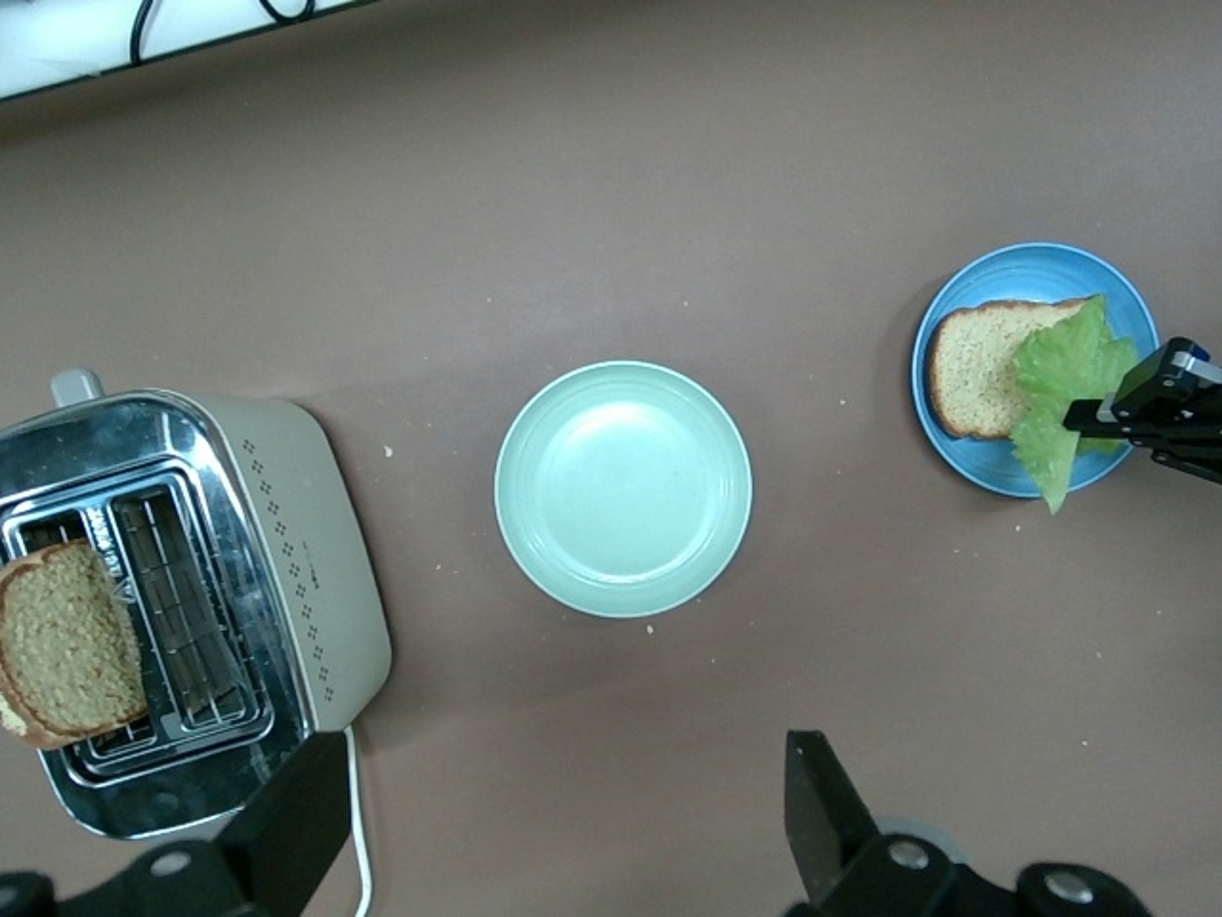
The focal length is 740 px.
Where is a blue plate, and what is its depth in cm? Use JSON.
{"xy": [1045, 272], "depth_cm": 58.6}
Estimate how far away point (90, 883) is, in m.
0.605
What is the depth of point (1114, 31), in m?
0.586
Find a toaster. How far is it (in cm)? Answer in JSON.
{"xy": [210, 501], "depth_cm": 41.1}
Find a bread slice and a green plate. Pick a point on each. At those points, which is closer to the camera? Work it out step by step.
Bread slice: at (69, 650), depth ≈ 39.8 cm
Green plate: at (621, 469), depth ≈ 58.9 cm
Depths: 39.8 < 58.9
Answer: bread slice
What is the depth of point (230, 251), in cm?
58.3
